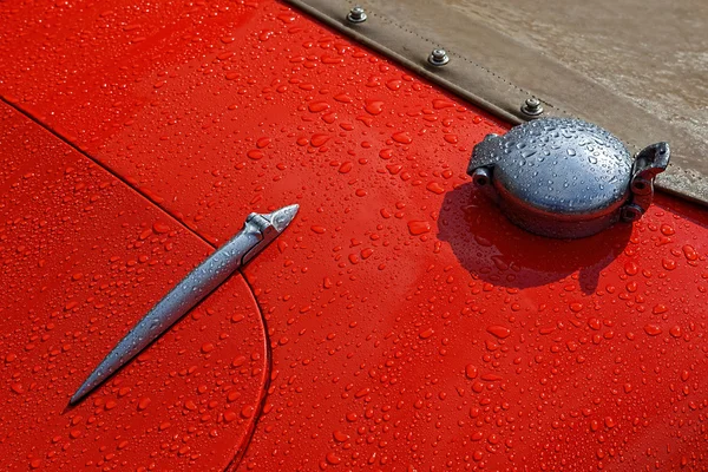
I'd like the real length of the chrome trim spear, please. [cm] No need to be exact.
16
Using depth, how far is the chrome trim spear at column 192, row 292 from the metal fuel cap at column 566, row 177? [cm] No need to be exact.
21
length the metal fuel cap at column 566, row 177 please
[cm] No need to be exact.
10
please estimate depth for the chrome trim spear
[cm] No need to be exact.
60
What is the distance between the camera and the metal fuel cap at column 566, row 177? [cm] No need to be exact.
59
